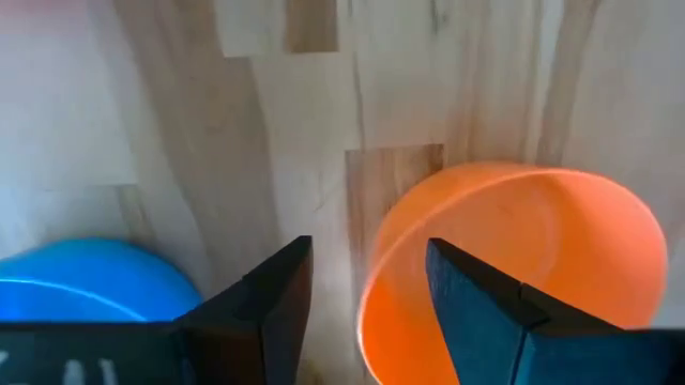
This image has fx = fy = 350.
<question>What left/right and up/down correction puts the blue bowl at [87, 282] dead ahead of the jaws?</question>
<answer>left 10.5 cm, down 1.7 cm</answer>
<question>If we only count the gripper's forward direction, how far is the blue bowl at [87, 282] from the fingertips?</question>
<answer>roughly 1.1 cm</answer>
